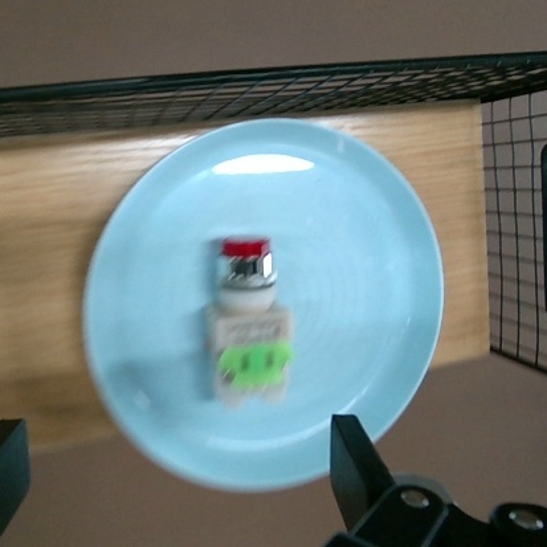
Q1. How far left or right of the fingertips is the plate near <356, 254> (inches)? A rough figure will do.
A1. right by 4in

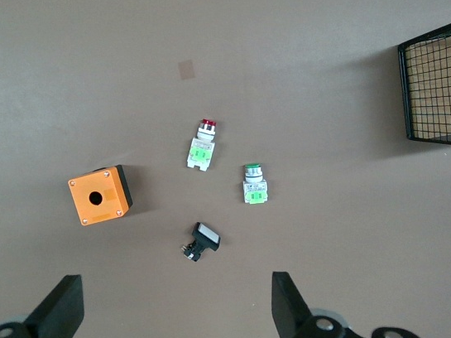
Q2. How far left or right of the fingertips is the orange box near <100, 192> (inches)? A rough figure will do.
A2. left by 6in

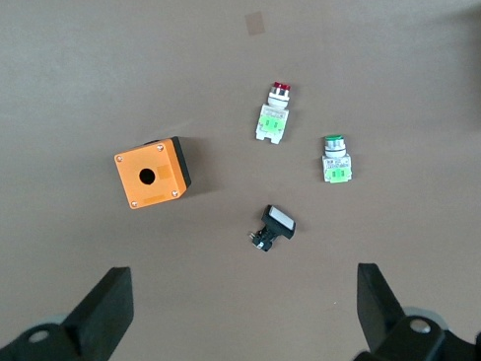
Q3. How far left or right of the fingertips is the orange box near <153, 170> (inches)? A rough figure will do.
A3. left by 6in

